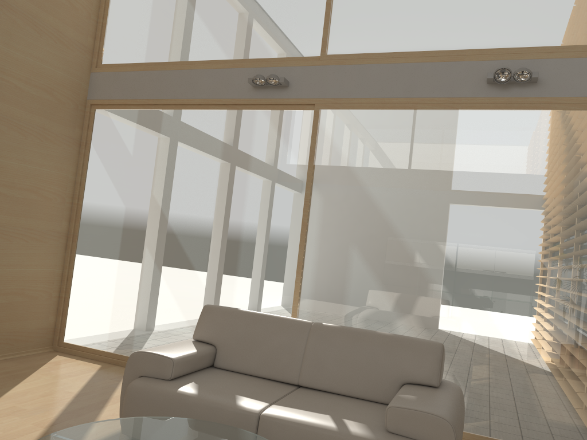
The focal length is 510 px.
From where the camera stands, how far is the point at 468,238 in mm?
3984

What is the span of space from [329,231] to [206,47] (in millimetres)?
2266

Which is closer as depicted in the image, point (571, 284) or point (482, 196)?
point (571, 284)

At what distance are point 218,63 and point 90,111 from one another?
159 centimetres

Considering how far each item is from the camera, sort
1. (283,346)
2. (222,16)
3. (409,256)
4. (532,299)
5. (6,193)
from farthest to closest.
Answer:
(222,16), (6,193), (409,256), (532,299), (283,346)

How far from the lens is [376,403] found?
3186 mm

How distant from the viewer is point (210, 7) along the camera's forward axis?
5.09 meters

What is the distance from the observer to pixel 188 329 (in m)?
4.82

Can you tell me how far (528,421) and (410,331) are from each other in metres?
1.03

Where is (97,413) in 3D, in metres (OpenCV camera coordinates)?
(-1.42, 1.40, 3.67)

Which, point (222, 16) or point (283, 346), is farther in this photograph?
point (222, 16)

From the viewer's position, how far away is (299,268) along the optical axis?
175 inches

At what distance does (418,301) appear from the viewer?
407cm

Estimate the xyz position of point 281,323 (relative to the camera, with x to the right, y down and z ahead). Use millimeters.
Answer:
(-87, 732, 3597)

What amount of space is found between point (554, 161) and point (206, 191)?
118 inches

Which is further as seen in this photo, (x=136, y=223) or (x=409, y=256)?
(x=136, y=223)

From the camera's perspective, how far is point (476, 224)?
397cm

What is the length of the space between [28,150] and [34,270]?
119cm

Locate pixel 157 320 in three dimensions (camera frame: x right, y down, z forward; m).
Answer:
(-1.32, 0.98, 4.95)

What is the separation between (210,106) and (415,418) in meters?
3.48

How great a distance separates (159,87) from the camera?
17.0ft

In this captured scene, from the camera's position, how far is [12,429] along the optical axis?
10.6 ft

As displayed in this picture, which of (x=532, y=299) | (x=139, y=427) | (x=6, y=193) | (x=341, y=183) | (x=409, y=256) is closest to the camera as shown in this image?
(x=139, y=427)
